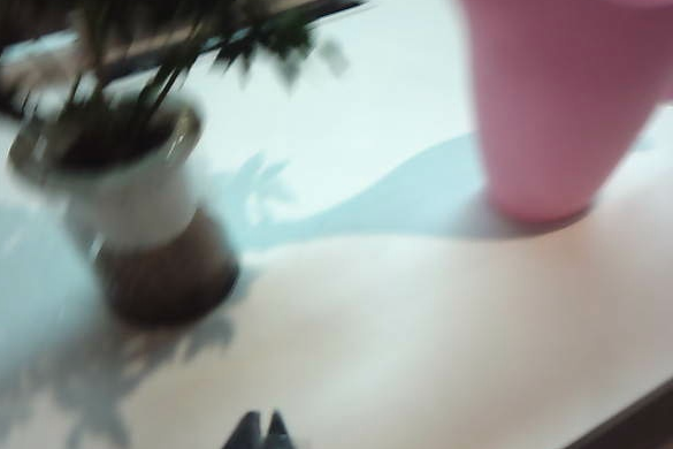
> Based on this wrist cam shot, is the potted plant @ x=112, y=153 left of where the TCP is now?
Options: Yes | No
Yes
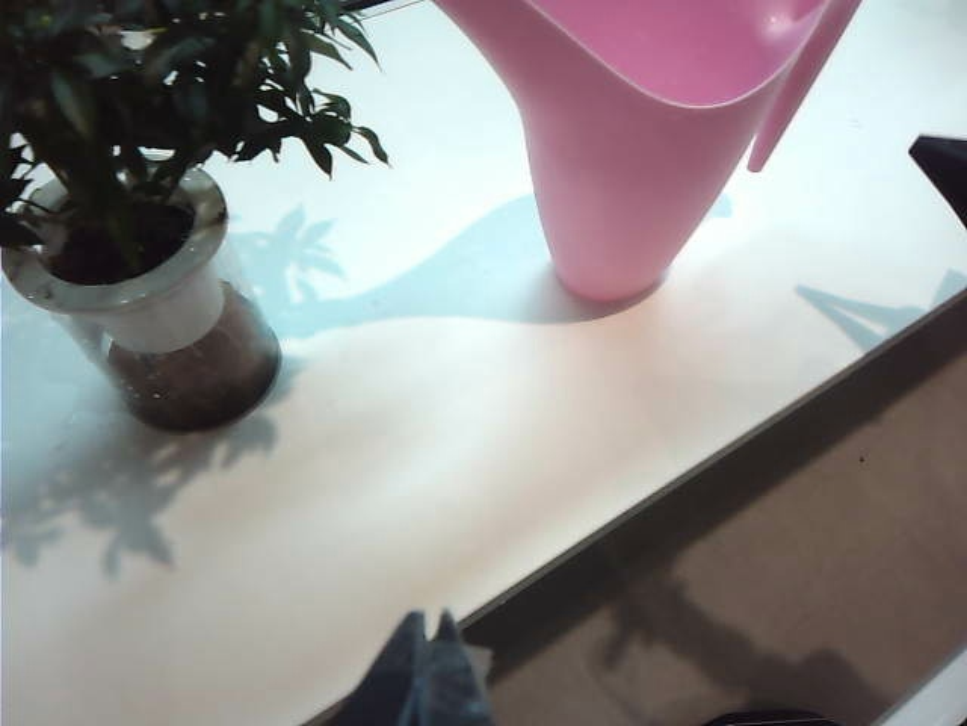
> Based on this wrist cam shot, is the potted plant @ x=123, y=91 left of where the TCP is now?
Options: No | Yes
Yes
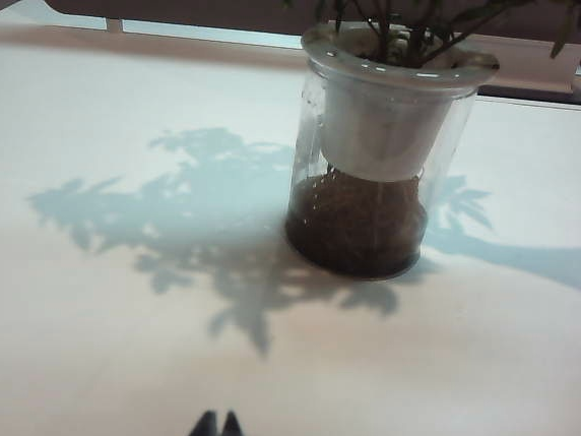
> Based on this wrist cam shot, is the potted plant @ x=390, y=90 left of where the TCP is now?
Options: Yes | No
No
